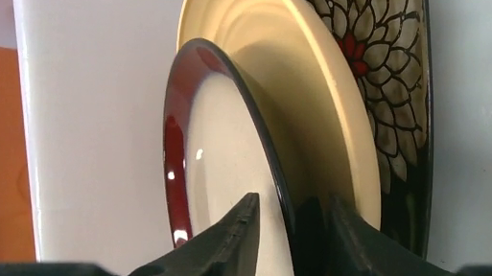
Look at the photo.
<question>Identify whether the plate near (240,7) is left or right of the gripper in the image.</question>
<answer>Left.</answer>
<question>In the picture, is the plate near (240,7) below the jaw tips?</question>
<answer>No.</answer>
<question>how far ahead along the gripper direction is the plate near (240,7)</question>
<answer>91 millimetres.</answer>
